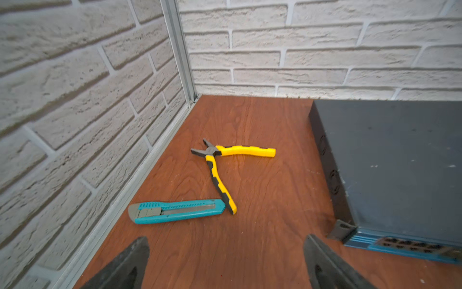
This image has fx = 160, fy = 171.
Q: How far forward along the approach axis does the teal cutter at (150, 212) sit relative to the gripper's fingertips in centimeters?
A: 12.8 cm
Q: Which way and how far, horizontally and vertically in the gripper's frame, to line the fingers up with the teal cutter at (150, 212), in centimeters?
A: Left 12.5 cm, then down 11.5 cm
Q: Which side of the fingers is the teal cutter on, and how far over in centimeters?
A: Left 12.5 cm
